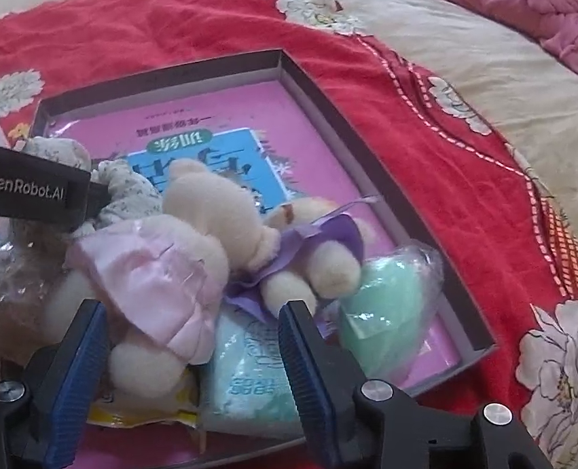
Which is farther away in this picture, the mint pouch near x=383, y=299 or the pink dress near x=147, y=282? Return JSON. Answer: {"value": "mint pouch"}
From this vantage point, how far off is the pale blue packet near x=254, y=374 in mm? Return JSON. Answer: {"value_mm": 162}
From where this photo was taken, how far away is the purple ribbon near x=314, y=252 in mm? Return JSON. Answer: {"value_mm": 167}
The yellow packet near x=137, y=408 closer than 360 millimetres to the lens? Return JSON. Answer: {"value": true}
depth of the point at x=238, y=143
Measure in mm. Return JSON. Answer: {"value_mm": 314}
